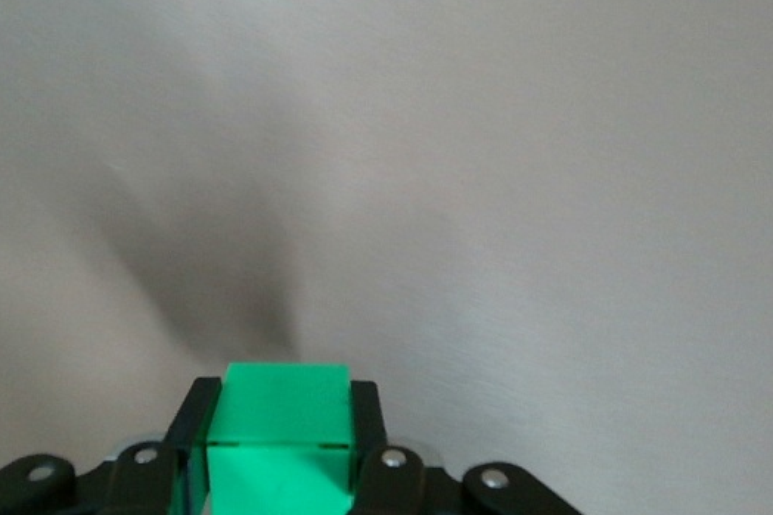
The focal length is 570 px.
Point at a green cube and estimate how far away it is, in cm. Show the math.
Position in the image: (281, 436)
Endpoints: (208, 457), (351, 460)
Span in pixels = √((351 - 208)² + (460 - 457)²) = 143 px
Physical span ≈ 3.1 cm
Distance from the camera = focal length × physical span / span in pixels = 570 × 3.1 / 143 = 12.4 cm
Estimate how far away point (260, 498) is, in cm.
12.5
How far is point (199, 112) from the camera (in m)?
0.17
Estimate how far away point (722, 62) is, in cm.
17.4
